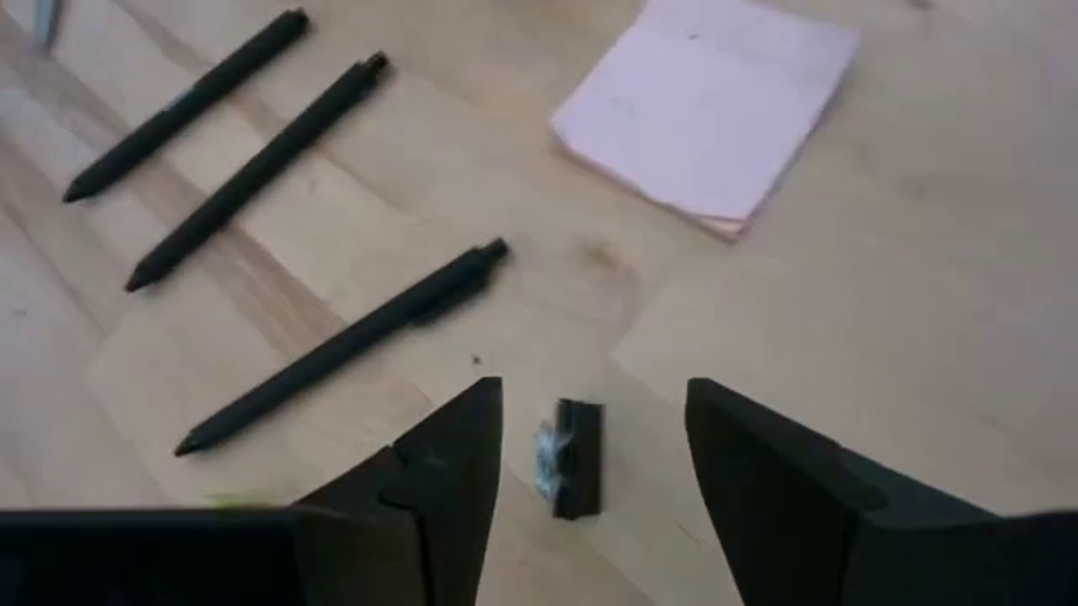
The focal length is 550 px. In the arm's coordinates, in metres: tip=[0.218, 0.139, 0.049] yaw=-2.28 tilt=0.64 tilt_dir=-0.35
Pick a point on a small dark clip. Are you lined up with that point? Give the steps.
Small dark clip: at (575, 455)
Where the gripper would land if lowered straight down: (628, 411)
Error right in the picture ≈ -0.015 m
Error up in the picture ≈ -0.013 m
Picture right, in the arm's axes = (cos(yaw), sin(yaw)) = (cos(-2.28), sin(-2.28)) = (-0.651, -0.759)
Picture up, in the arm's axes = (-sin(yaw), cos(yaw)) = (0.759, -0.651)
Move = error right × picture right + error up × picture up = -0.015 × (-0.651, -0.759) + (-0.013) × (0.759, -0.651) = (0.000, 0.020) m
Goal = tip + move = (0.218, 0.139) + (0.000, 0.020) = (0.218, 0.159) m
Length of the move = √(0.000² + 0.020²) = 0.02000 m
Lined up (within 0.02 m)? 0.02000 ≥ 0.02, so no
